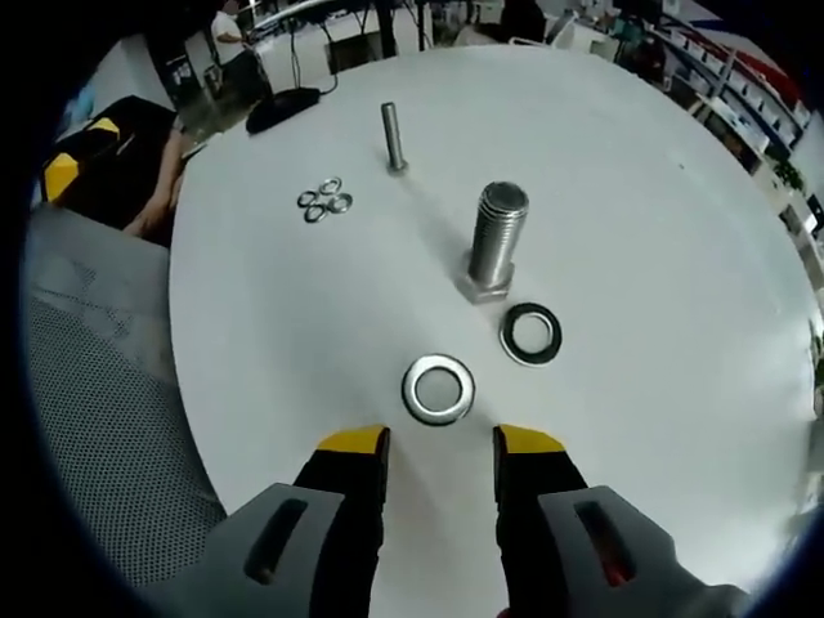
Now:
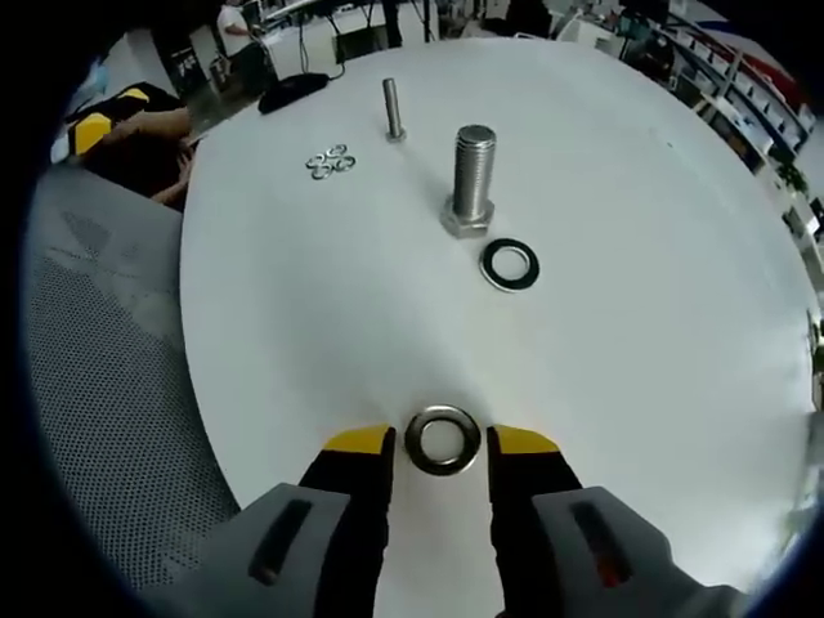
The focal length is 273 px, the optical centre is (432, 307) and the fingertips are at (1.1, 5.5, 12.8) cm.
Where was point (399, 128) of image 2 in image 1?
[401, 160]
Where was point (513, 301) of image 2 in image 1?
[535, 372]
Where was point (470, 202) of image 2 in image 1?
[491, 269]
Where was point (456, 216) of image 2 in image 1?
[473, 281]
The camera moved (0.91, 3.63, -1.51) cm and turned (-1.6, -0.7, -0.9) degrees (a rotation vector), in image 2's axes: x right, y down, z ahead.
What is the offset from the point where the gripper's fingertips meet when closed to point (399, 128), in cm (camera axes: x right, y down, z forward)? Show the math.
In image 1: (401, 160)
Lens distortion: too large to triangulate
Depth ≈ 19.6 cm
Right of the camera ≈ -2.9 cm
Down from the camera ≈ -15.4 cm
Offset = (right, down, depth) − fingertips = (-2.9, -15.4, 19.6) − (1.1, 5.5, 12.8) = (-4.0, -20.9, 6.8) cm
Between the fingers? no
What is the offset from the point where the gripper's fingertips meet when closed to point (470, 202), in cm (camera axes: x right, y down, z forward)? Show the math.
In image 1: (491, 269)
Lens distortion: too large to triangulate
Depth ≈ 14.1 cm
Right of the camera ≈ 2.1 cm
Down from the camera ≈ -5.8 cm
Offset = (right, down, depth) − fingertips = (2.1, -5.8, 14.1) − (1.1, 5.5, 12.8) = (1.0, -11.3, 1.3) cm
Between the fingers? no
